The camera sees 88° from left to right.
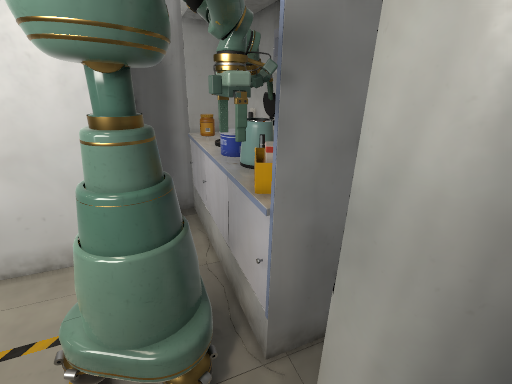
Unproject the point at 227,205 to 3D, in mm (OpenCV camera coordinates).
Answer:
(-129, 61, 1199)

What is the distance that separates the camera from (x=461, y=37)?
27.4cm

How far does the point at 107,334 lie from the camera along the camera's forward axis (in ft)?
2.309

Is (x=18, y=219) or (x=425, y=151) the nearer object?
(x=425, y=151)

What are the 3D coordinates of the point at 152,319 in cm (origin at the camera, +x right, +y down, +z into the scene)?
(-27.9, 34.4, 71.2)

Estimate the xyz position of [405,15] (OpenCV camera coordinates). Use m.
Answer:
(0.185, -0.218, 0.326)

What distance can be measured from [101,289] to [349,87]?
821mm

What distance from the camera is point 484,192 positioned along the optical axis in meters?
0.290

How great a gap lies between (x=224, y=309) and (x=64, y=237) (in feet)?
3.008

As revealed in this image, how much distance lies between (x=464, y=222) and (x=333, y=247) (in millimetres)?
609

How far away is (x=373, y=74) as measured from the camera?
15.69 inches

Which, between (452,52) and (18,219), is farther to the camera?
(18,219)

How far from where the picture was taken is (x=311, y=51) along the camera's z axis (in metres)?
0.623

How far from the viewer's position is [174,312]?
2.466 feet

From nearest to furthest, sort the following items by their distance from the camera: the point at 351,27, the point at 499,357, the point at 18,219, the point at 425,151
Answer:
the point at 425,151
the point at 499,357
the point at 351,27
the point at 18,219

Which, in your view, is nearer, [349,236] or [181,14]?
[349,236]

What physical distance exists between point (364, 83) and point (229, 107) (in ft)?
4.504

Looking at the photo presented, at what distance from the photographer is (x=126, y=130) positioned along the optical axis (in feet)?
2.045

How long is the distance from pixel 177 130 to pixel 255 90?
64.5 centimetres

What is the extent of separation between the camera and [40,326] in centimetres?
108.2

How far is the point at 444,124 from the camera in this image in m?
0.301

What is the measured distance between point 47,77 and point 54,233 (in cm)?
74.4

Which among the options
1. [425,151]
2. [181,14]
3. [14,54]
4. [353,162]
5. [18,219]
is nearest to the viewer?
[425,151]
